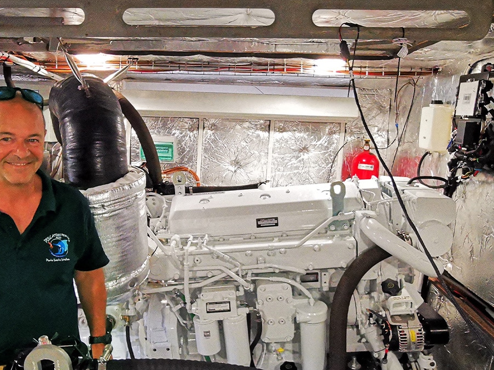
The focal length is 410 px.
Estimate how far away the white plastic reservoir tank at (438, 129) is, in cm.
280.1
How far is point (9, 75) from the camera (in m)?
3.096
